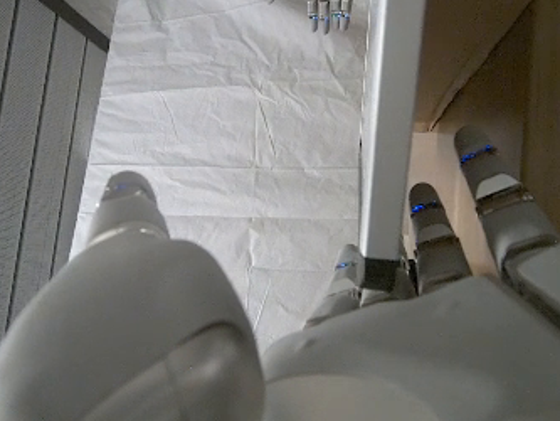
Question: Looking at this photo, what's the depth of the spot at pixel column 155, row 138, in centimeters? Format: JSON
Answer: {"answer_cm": 102}

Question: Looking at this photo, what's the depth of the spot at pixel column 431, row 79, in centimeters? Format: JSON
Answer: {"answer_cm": 28}

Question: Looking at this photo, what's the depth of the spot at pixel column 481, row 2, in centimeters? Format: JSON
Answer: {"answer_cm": 17}

